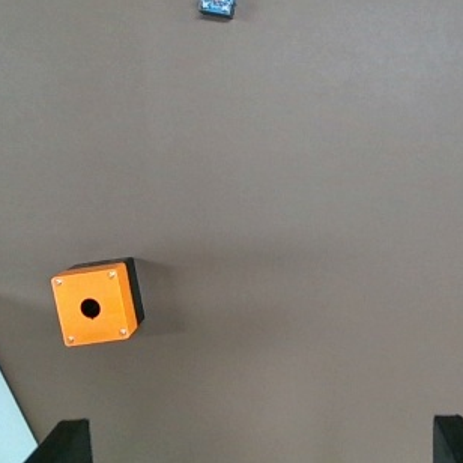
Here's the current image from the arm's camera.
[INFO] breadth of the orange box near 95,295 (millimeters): 86
